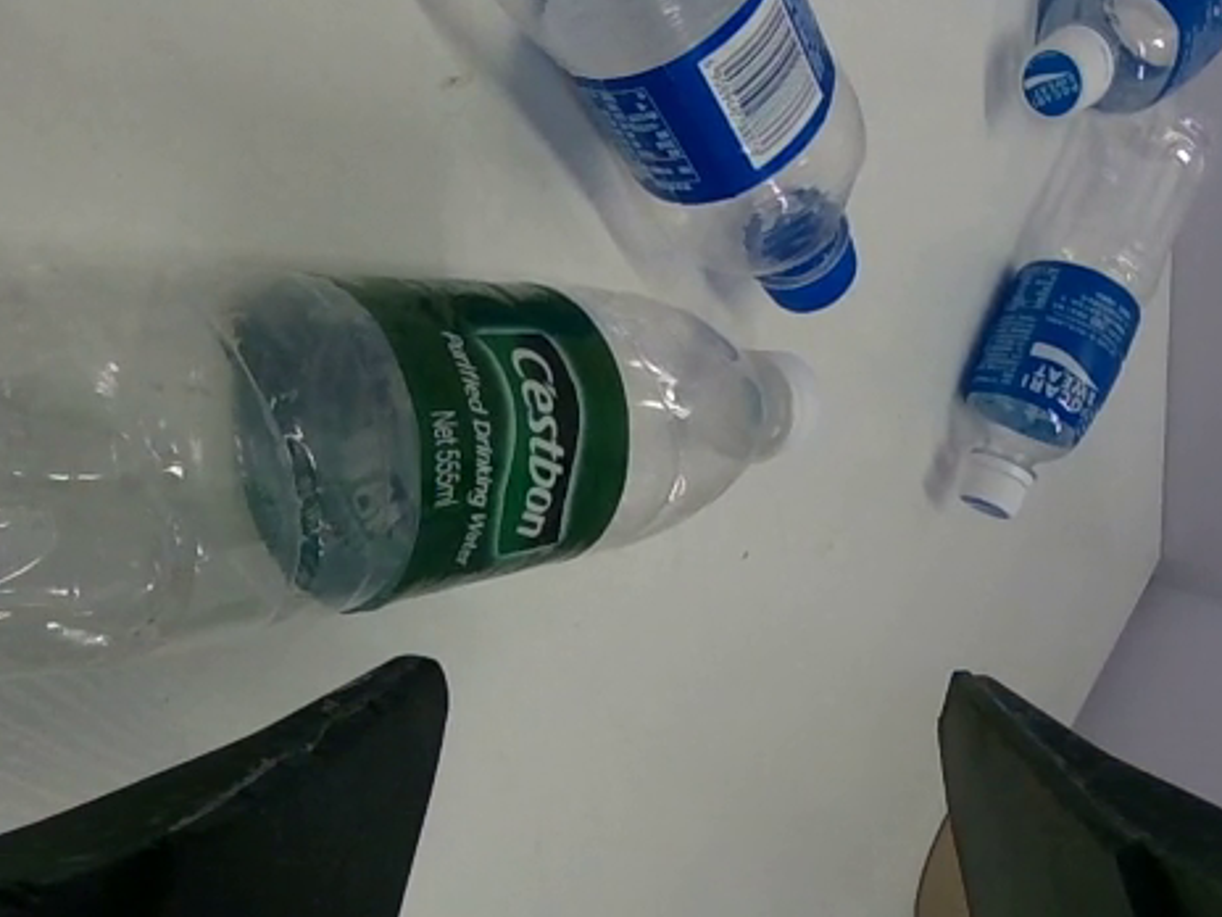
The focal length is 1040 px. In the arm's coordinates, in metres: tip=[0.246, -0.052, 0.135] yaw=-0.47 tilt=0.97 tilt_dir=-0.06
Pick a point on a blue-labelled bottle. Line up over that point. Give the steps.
Blue-labelled bottle: pixel (1154, 9)
Going straight down, the gripper lands at: (398, 548)
Gap right in the image ~ 0.371 m
Gap up in the image ~ 0.072 m
Image right, in the arm's axes = (cos(yaw), sin(yaw)) = (cos(-0.47), sin(-0.47)) = (0.892, -0.453)
Image up, in the arm's axes = (-sin(yaw), cos(yaw)) = (0.453, 0.892)
Move = gap right * image right + gap up * image up = 0.371 * (0.892, -0.453) + 0.072 * (0.453, 0.892) = (0.364, -0.104) m
Target = tip + move = (0.246, -0.052) + (0.364, -0.104) = (0.610, -0.156) m
Length of the move = sqrt(0.364**2 + (-0.104)**2) = 0.379 m
Lined up before the move (within 0.02 m)? 0.379 >= 0.02, so no
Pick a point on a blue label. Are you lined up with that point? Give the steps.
Blue label: pixel (704, 125)
Going straight down, the gripper lands at: (398, 548)
Gap right in the image ~ 0.099 m
Gap up in the image ~ 0.058 m
Image right, in the arm's axes = (cos(yaw), sin(yaw)) = (cos(-0.47), sin(-0.47)) = (0.892, -0.453)
Image up, in the arm's axes = (-sin(yaw), cos(yaw)) = (0.453, 0.892)
Move = gap right * image right + gap up * image up = 0.099 * (0.892, -0.453) + 0.058 * (0.453, 0.892) = (0.115, 0.007) m
Target = tip + move = (0.246, -0.052) + (0.115, 0.007) = (0.361, -0.045) m
Length of the move = sqrt(0.115**2 + 0.007**2) = 0.115 m
Lined up (within 0.02 m)? 0.115 >= 0.02, so no
